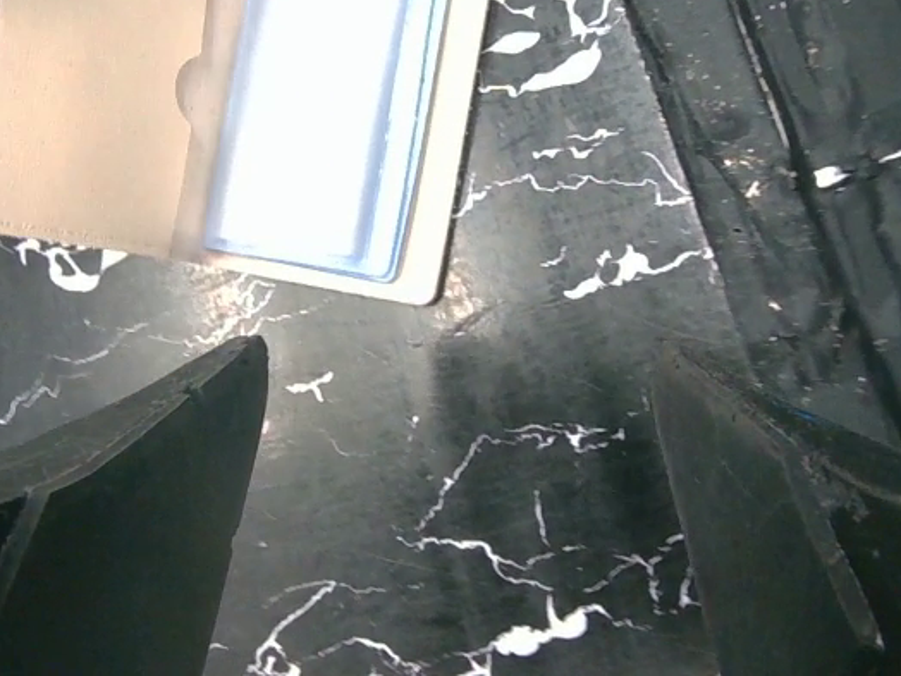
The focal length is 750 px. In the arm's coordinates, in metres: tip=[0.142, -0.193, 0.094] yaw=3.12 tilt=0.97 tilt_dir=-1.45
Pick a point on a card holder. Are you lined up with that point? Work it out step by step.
Card holder: pixel (114, 4)
Spot straight below the gripper: (511, 348)
Offset right in the picture ≈ -0.105 m
Offset up in the picture ≈ 0.096 m
Picture right, in the arm's axes = (cos(yaw), sin(yaw)) = (cos(3.12), sin(3.12)) = (-1.000, 0.022)
Picture up, in the arm's axes = (-sin(yaw), cos(yaw)) = (-0.022, -1.000)
Move = offset right · picture right + offset up · picture up = -0.105 · (-1.000, 0.022) + 0.096 · (-0.022, -1.000) = (0.103, -0.098) m
New position = tip + move = (0.142, -0.193) + (0.103, -0.098) = (0.245, -0.291) m
Distance to move = √(0.103² + (-0.098)²) = 0.142 m
Lined up (within 0.02 m)? 0.142 ≥ 0.02, so no
